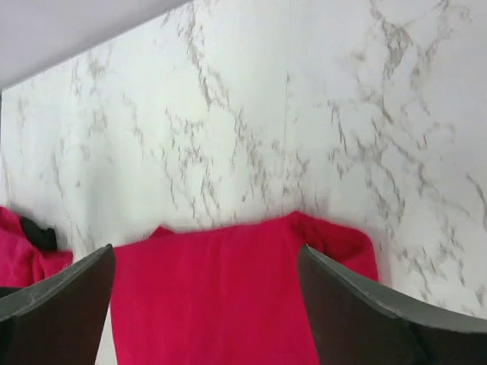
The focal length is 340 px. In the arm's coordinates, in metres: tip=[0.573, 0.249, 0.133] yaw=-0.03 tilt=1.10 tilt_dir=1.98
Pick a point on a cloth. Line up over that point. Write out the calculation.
Cloth: at (214, 336)
Where the gripper would land: (293, 247)
Offset right in the picture: about -0.076 m
Offset up in the picture: about -0.072 m
Picture right, in the arm's axes = (cos(yaw), sin(yaw)) = (cos(-0.03), sin(-0.03)) = (1.000, -0.030)
Picture up, in the arm's axes = (-sin(yaw), cos(yaw)) = (0.030, 1.000)
Move = offset right * picture right + offset up * picture up = -0.076 * (1.000, -0.030) + (-0.072) * (0.030, 1.000) = (-0.078, -0.070) m
Goal = tip + move = (0.573, 0.249) + (-0.078, -0.070) = (0.495, 0.179) m
Length of the move = sqrt((-0.078)^2 + (-0.070)^2) = 0.105 m
Lined up already (within 0.02 m)? 0.105 >= 0.02, so no
